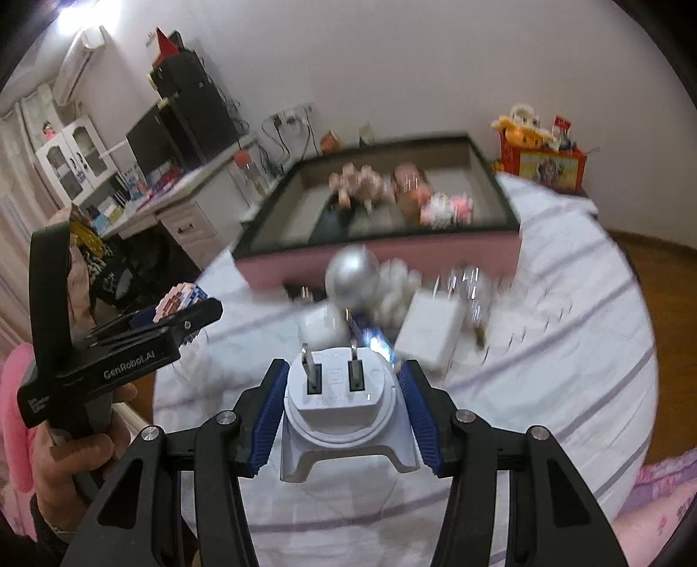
Question: checking depth order, point (532, 169) or the silver ball located at (353, 279) nearer the camera?
Answer: The silver ball located at (353, 279) is closest.

Question: How long would a straight line from the white striped sheet located at (545, 349) to point (431, 401) be, in centimeters? Roughly is fine.
Answer: Close to 15 cm.

Question: Compared with the white charger block located at (429, 334), is the white two-pin plug adapter located at (340, 397) closer to the camera? (Y/N)
Answer: Y

Question: Please tell me the depth of the white striped sheet located at (545, 349) as seen from the camera. [centimeters] Roughly is fine.
Answer: 16 cm or so.

Question: Work out whether point (234, 196) or point (405, 384) is the more distant one.
Answer: Point (234, 196) is more distant.

Question: Is the camera more than 30 cm away from point (518, 371)? (Y/N)
Answer: N

